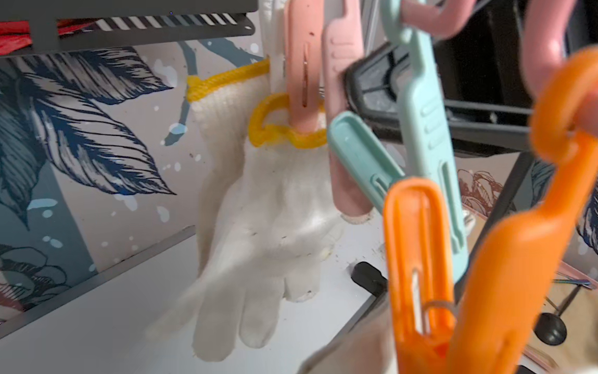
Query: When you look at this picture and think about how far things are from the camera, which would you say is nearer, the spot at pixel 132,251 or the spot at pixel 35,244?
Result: the spot at pixel 35,244
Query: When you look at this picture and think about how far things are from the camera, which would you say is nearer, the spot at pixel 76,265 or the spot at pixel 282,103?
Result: the spot at pixel 282,103
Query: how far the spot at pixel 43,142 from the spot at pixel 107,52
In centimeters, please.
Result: 12.5 centimetres
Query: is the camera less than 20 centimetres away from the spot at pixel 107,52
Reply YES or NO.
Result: NO
